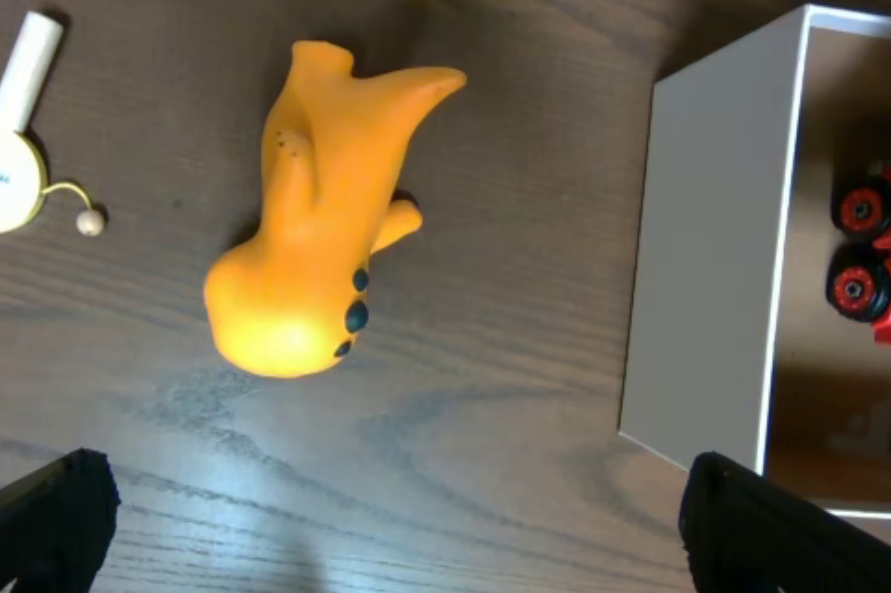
Query: From this camera angle, which side of the eye at 358,310 should you search to find the handle at 28,63: right or left?
Result: left
Query: Which way would a fan aimed from the eye at 358,310 at the handle at 28,63 push the air, right or left as seen by the camera?
Result: left
